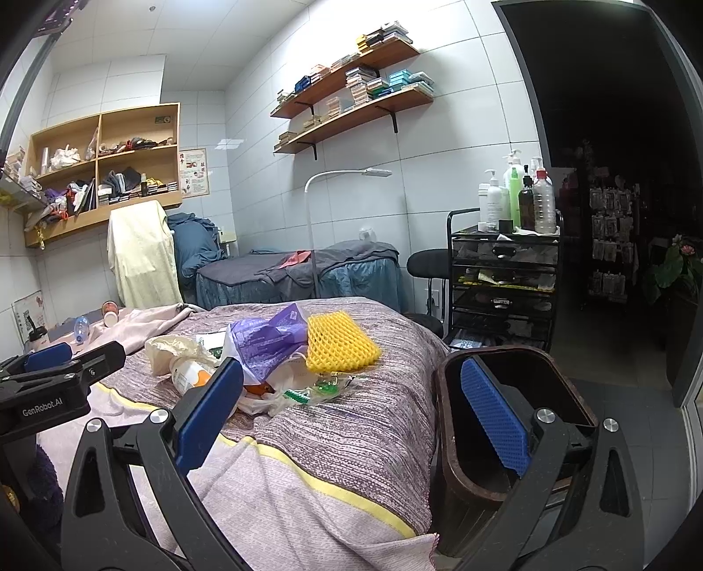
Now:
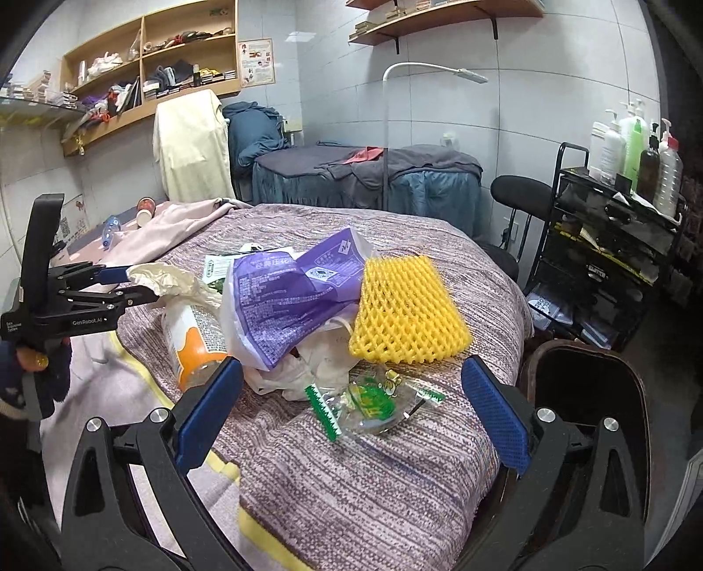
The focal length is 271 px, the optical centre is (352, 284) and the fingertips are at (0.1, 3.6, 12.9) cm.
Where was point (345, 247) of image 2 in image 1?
[293, 315]
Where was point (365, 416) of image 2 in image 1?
[323, 396]
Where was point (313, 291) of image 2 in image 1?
[280, 334]
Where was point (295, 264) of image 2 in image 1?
[267, 322]
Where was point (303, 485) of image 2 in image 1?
[294, 432]
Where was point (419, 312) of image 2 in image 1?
[344, 340]
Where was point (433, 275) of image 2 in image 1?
[349, 320]
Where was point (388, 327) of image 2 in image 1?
[327, 349]
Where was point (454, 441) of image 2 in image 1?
[381, 399]
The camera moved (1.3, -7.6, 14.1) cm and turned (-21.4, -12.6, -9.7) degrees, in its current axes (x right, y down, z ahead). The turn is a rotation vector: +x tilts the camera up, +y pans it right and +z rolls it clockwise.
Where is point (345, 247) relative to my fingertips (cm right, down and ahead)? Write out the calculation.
In image 1: (293, 315)
Lens distortion: small
Corrected for the turn = (293, 315) rotated by (21.4, 12.6, 9.7) degrees = (357, 207)
Shift in y = 207 − 247 = -40 px
Pixels from centre = 207 − 284 = -77 px
Depth = (focal length × move down − pixels from centre × move ahead) / shift = (271 × (-7.6) − (-77) × 14.1) / (-40) = (-2059.6 − (-1085.7)) / (-40) = -973.9 / (-40) = 24.3 cm
Right of the camera = (x − centre x) × depth / focal length = (345 − 352) × 24.3 / 271 = -0.6 cm
Down from the camera = (y − centre y) × depth / focal length = (247 − 284) × 24.3 / 271 = -3.3 cm
Offset = (right, down, depth) − fingertips = (-0.6, -3.3, 24.3) − (0.1, 3.6, 12.9) = (-0.7, -6.9, 11.4) cm
Between the fingers? no
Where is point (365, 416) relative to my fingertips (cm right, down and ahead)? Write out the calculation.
In image 1: (323, 396)
Lens distortion: small
Corrected for the turn = (323, 396) rotated by (21.4, 12.6, 9.7) degrees = (374, 288)
Shift in y = 288 − 416 = -128 px
Pixels from centre = 288 − 284 = 4 px
Depth = (focal length × move down − pixels from centre × move ahead) / shift = (271 × (-7.6) − 4 × 14.1) / (-128) = (-2059.6 − 56.4) / (-128) = -2116 / (-128) = 16.5 cm
Right of the camera ≈ 0.8 cm
Down from the camera ≈ 8.7 cm
Offset = (right, down, depth) − fingertips = (0.8, 8.7, 16.5) − (0.1, 3.6, 12.9) = (0.7, 5.1, 3.6) cm
Between the fingers? no
